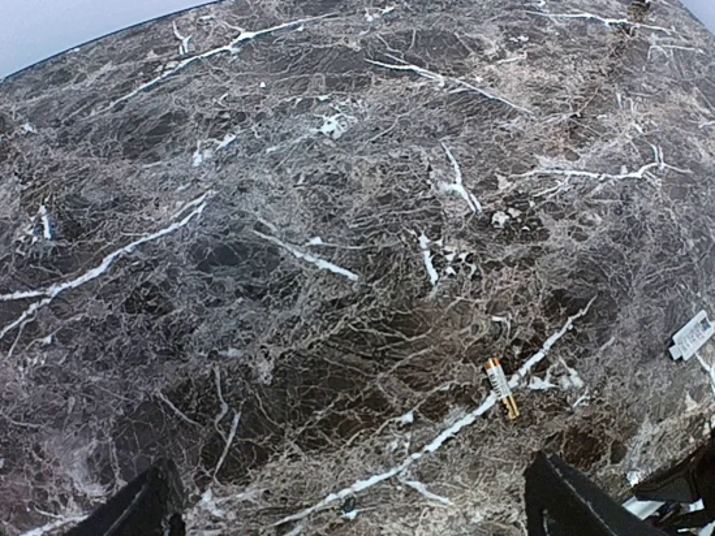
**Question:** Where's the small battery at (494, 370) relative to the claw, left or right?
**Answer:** right

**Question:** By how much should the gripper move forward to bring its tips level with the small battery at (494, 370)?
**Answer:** 0.164 m

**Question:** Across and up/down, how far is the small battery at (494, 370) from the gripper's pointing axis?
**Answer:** right 0.097 m, down 0.104 m

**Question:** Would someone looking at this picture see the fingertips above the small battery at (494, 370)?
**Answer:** no

